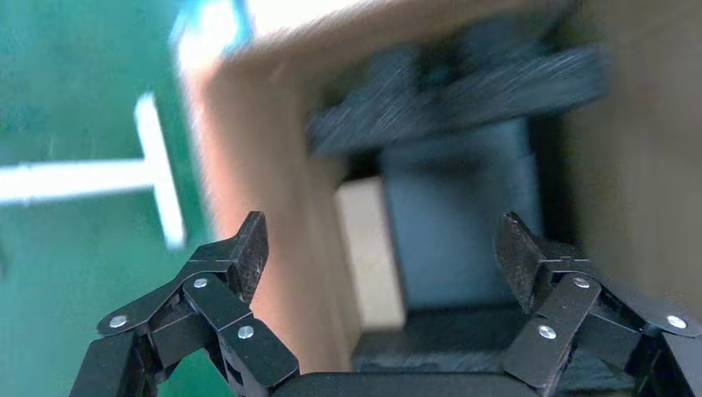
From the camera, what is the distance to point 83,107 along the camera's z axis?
472 mm

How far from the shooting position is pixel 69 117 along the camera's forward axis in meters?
0.479

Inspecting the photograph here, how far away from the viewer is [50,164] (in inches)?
19.66

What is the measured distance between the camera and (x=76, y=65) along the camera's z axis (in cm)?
46.0

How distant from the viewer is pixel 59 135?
19.22 inches

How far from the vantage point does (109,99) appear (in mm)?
461

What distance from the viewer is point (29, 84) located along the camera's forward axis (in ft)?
1.577

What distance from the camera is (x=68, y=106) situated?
1.561 ft
